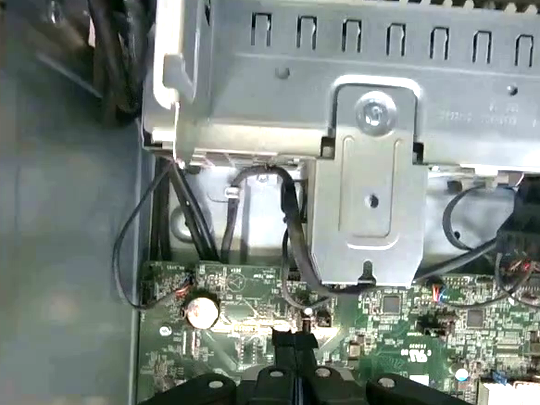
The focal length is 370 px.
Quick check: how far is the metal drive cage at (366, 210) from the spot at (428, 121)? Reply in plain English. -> About 4.7 centimeters, straight-line.
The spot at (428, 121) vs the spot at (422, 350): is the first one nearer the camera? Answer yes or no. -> Yes.
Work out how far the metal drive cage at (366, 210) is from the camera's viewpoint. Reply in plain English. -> I'd estimate 15.8 centimeters.
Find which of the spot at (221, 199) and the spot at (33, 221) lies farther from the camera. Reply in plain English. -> The more distant is the spot at (221, 199).
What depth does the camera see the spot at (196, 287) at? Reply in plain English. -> That's 23.8 centimeters.
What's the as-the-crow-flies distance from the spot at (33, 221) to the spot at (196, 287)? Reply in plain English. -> Close to 13.4 centimeters.
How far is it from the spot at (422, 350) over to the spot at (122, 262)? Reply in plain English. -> Close to 20.2 centimeters.
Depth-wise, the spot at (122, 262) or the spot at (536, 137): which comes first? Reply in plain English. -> The spot at (536, 137), by the look of it.
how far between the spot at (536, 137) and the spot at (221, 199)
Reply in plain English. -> The distance is about 18.1 centimeters.
